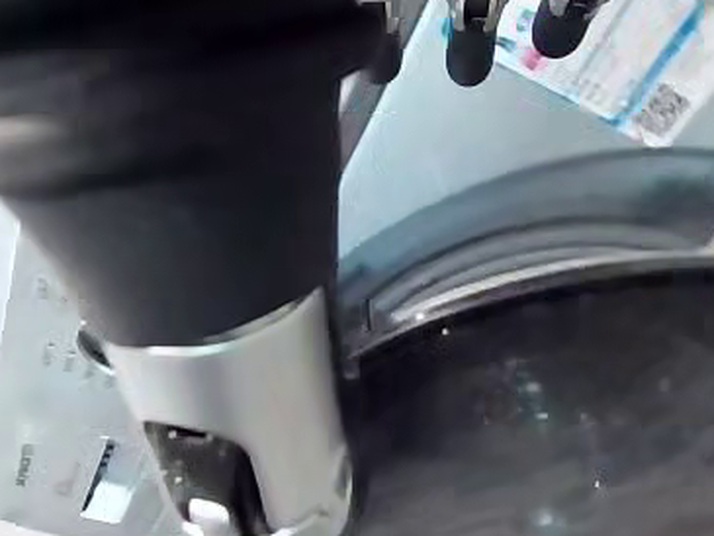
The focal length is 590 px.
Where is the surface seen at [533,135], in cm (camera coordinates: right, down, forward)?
(7.0, -5.3, 23.1)

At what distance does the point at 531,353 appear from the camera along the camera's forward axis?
227 mm

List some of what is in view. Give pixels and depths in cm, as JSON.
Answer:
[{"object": "printed sticker", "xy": [624, 47], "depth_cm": 21.2}]

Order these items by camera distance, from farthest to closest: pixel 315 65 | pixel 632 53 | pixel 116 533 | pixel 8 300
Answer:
pixel 116 533 → pixel 8 300 → pixel 632 53 → pixel 315 65

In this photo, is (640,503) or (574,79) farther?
(640,503)

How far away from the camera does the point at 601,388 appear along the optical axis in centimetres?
24.2

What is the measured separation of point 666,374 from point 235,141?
23.2 cm

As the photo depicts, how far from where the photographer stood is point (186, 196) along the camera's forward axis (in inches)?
2.36

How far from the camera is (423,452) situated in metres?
0.267

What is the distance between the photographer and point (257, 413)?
3.15 inches

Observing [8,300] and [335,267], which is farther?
[8,300]

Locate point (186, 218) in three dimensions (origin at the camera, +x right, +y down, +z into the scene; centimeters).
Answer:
(-1.8, -0.5, 6.2)

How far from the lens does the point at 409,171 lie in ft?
0.780

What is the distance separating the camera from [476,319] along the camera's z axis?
215 millimetres

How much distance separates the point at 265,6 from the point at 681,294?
7.97 inches

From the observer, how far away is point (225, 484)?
0.082m

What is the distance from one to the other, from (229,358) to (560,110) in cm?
19.3

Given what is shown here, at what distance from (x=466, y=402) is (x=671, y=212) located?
0.124 m
